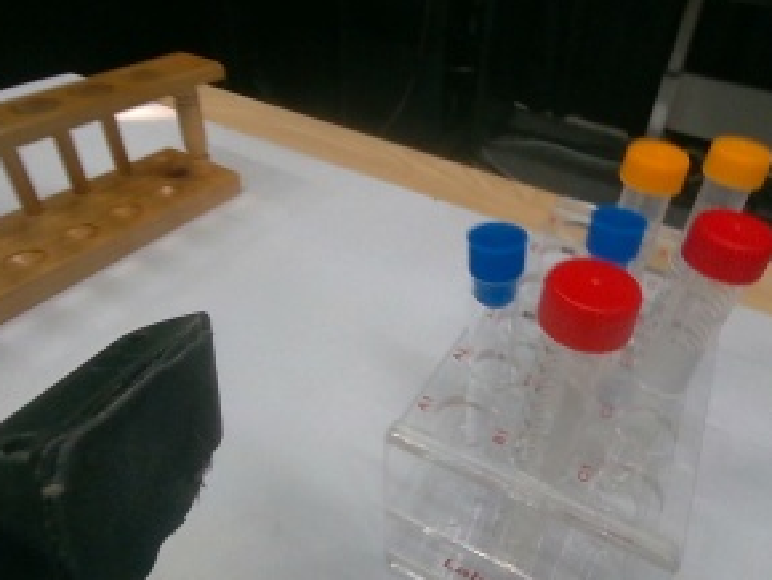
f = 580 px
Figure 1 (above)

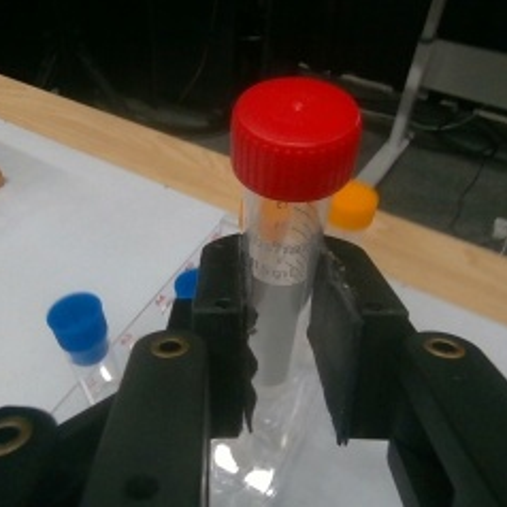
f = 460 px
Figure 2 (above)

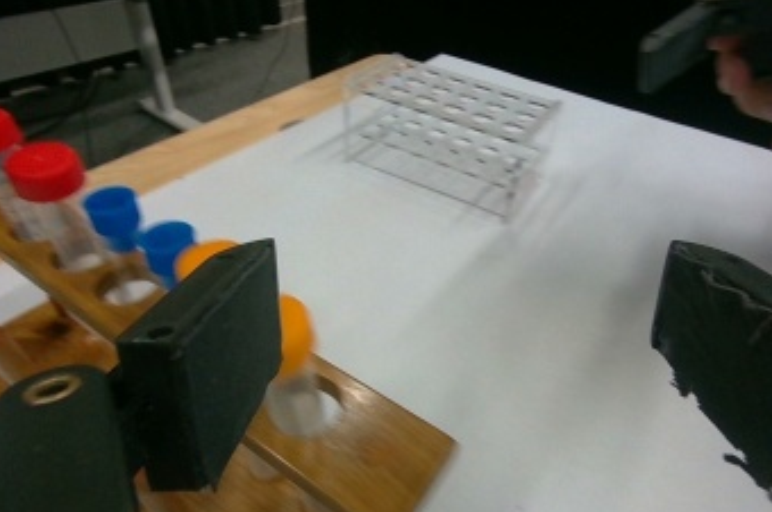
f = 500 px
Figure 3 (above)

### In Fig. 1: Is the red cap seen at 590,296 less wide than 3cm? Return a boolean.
true

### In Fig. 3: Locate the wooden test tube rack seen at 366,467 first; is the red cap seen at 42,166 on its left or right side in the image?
left

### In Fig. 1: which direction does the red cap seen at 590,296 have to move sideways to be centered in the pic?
left

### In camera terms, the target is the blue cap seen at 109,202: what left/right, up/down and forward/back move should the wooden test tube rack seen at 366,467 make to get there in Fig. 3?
left 9.1cm / up 7.9cm / forward 2.8cm

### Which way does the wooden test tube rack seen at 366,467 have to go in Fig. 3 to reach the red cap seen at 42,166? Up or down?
up

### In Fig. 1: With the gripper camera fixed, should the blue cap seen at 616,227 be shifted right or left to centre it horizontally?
left

